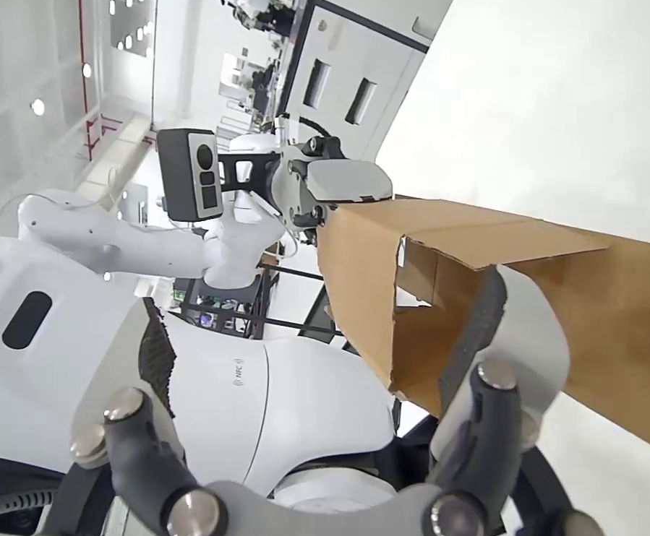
<question>depth from camera for the spot at pixel (122,180)
A: 558.2 cm
B: 370.1 cm</question>
<answer>A</answer>
<question>For my depth test, please say which of the spot at pixel (565,426) and the spot at pixel (68,464) is the farther object.
A: the spot at pixel (68,464)
B: the spot at pixel (565,426)</question>
<answer>A</answer>
<question>Depth estimate for the spot at pixel (176,412), please.
A: 38.2 cm
B: 65.2 cm
C: 22.3 cm
D: 13.1 cm</question>
<answer>A</answer>
<question>Which is closer: the spot at pixel (239,66), the spot at pixel (449,146)?
A: the spot at pixel (449,146)
B: the spot at pixel (239,66)</question>
<answer>A</answer>
<question>Determine the distance from the spot at pixel (565,426) to the spot at pixel (449,146).
A: 41.6 cm
B: 9.9 cm
C: 20.3 cm</question>
<answer>A</answer>
<question>Checking: how far is the spot at pixel (638,487) from my camera right now?
A: 20.7 cm
B: 39.1 cm</question>
<answer>A</answer>
<question>Any idea how far the spot at pixel (239,66) is from the spot at pixel (638,487)?
A: 1391.4 cm
B: 143.5 cm
C: 306.0 cm
D: 652.6 cm</question>
<answer>D</answer>
